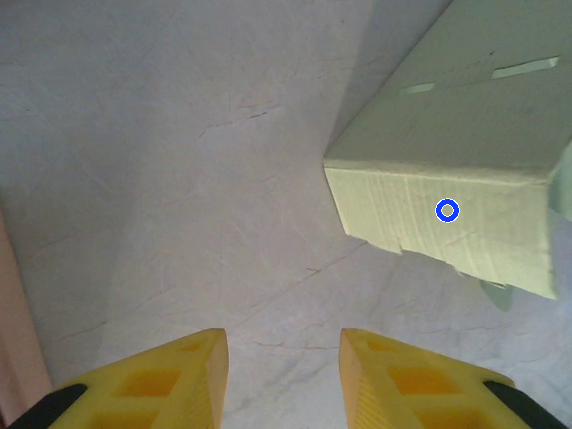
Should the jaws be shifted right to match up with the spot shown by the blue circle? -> yes
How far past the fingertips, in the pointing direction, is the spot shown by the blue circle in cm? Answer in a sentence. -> To be level with the spot shown by the blue circle, the gripper must still advance 3.9 centimeters.
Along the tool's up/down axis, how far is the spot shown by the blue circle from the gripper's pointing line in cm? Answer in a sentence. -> According to the wrist camera, the spot shown by the blue circle sits relative to the claw's center line at 2.2 centimeters up.
